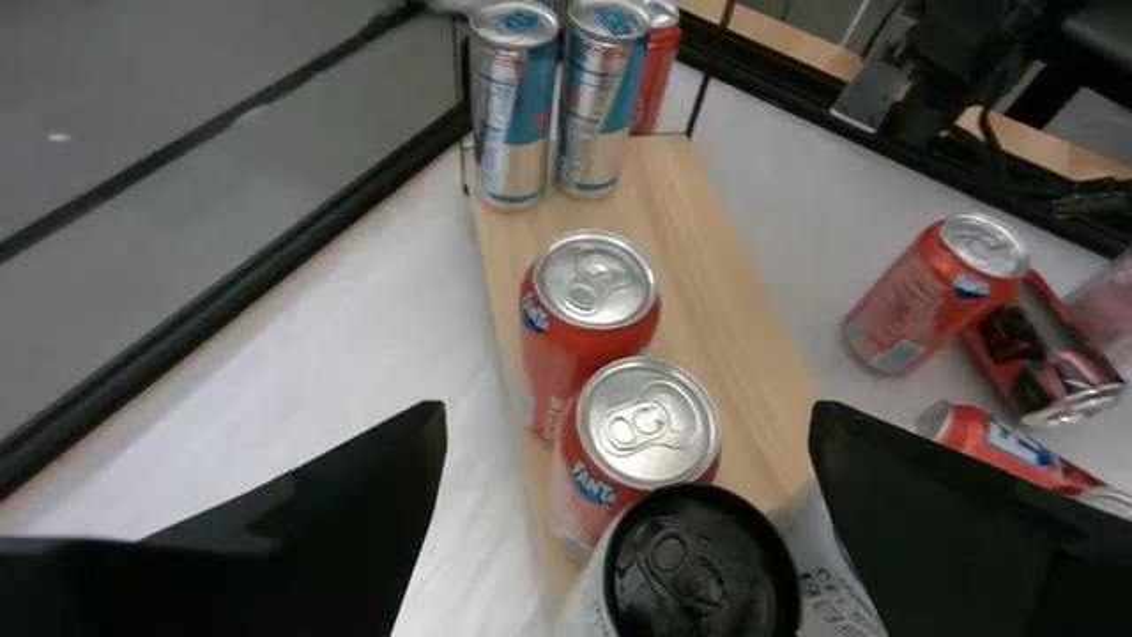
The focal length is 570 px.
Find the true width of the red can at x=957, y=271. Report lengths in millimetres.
63 mm.
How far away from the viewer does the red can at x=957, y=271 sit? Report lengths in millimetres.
351 mm.
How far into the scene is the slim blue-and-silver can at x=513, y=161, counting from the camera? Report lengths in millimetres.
390 mm.
